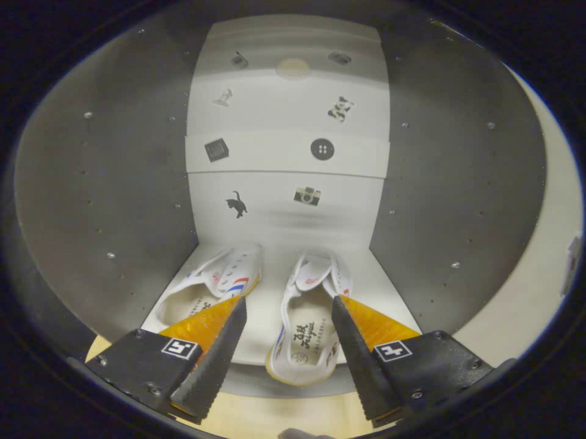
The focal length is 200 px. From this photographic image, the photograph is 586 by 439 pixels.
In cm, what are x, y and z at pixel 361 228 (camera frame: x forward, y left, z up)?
(35.0, -12.6, -2.0)

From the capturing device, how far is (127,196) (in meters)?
0.16

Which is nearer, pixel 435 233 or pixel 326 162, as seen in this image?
pixel 435 233

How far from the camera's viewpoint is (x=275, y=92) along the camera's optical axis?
247 millimetres

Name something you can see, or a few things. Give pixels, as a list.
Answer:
- open shoe cabinet (105, 200)
- pale wooden floor (284, 417)

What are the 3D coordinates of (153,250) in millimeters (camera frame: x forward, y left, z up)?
(208, 184, -46)

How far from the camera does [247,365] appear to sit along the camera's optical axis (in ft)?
0.43

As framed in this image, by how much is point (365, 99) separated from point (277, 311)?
1.276 ft

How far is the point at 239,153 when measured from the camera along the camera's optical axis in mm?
285

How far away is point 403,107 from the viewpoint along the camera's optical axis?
0.728 feet

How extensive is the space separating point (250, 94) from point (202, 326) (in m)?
0.34

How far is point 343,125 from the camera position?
0.901ft

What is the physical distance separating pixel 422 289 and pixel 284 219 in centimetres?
24.9

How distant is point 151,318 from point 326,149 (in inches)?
14.51

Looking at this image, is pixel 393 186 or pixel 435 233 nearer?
pixel 435 233

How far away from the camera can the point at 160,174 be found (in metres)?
0.22

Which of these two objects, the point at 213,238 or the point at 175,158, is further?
the point at 213,238

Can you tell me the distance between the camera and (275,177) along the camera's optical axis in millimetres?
304
